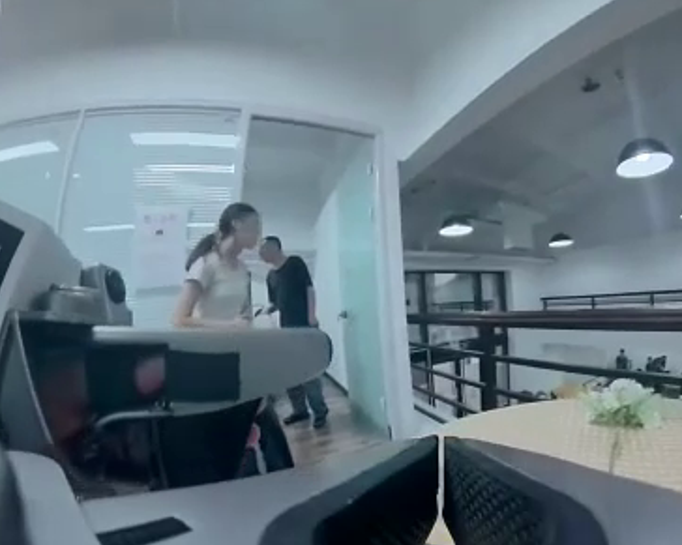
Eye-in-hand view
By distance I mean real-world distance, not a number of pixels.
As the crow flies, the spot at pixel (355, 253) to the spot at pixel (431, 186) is 2.9 m.
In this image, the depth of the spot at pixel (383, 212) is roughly 1.9 m.
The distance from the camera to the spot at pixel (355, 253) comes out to 2.3 m.
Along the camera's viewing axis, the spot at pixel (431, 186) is 4.6 m out.
